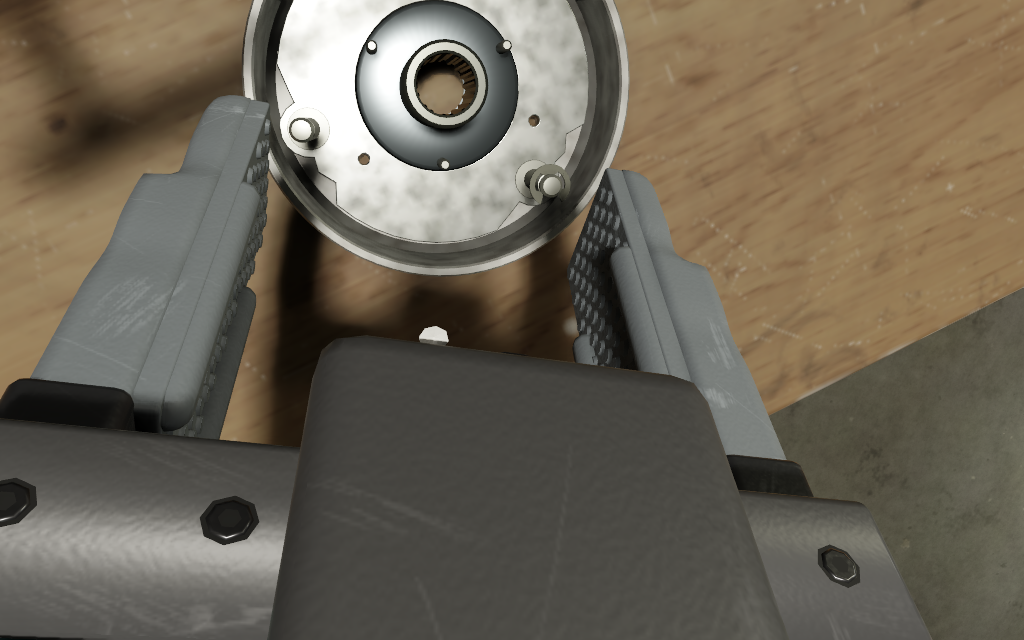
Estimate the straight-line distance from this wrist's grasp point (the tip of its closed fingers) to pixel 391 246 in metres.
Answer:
0.100

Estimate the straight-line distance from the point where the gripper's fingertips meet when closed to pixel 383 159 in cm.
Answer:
9.5

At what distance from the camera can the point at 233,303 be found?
127 mm

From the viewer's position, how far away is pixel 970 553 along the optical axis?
1.494 metres

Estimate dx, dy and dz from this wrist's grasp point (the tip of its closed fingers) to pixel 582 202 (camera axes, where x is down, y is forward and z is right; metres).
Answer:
(-0.011, 0.080, 0.038)

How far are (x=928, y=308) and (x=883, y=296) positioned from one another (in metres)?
0.022

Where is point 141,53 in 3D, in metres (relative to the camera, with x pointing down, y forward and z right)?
(-0.082, 0.230, -0.113)

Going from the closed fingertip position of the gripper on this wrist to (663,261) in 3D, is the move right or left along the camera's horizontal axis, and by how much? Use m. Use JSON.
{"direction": "right", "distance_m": 0.042}

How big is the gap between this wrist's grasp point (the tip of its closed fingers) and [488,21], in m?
0.107

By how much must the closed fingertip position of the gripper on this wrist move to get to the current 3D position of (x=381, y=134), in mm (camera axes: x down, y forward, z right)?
(-33, 84, -25)

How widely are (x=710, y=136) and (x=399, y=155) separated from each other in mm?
111

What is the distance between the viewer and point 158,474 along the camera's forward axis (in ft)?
0.221

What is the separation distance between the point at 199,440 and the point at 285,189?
0.159 meters

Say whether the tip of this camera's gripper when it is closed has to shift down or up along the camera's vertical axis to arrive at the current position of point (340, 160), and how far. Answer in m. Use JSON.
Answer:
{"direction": "up", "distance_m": 0.025}

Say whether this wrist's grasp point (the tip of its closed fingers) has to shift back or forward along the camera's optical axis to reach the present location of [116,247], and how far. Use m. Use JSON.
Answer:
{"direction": "back", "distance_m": 0.054}

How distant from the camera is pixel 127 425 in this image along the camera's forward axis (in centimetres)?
8.2

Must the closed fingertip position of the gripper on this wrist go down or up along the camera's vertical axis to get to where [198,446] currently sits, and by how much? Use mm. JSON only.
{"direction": "down", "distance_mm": 38}

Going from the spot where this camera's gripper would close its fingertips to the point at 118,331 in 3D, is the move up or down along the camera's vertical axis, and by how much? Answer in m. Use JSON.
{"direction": "down", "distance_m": 0.027}

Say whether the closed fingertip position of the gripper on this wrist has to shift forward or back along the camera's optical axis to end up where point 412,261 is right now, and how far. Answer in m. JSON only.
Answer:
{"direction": "forward", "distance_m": 0.079}

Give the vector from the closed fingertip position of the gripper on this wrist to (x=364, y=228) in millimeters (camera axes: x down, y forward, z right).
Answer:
(-5, 96, -33)
